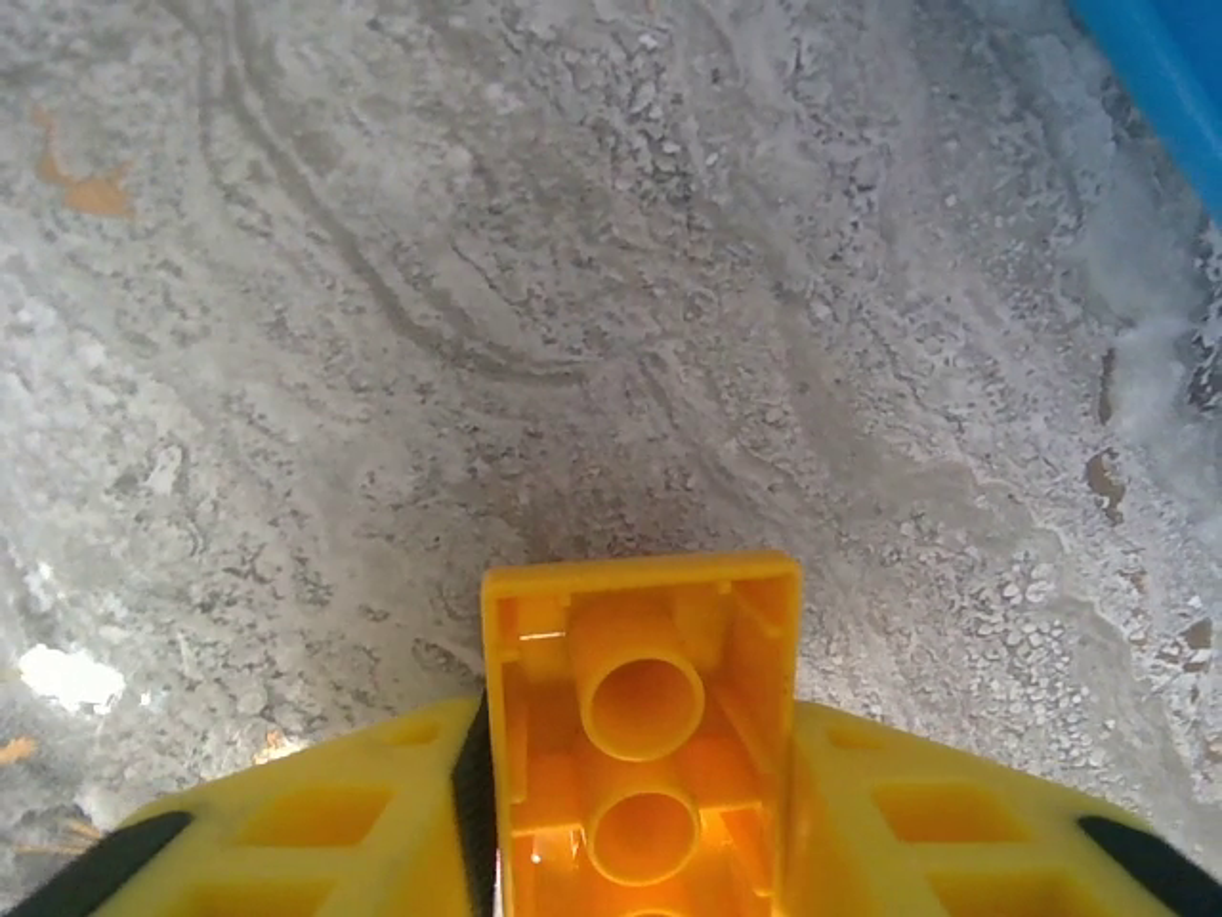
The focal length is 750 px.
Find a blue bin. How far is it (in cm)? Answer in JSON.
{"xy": [1169, 58], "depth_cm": 6.9}
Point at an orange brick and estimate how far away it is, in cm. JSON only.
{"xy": [640, 698], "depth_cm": 7.9}
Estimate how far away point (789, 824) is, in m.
0.079
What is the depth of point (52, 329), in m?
0.079
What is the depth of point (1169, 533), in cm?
11.1
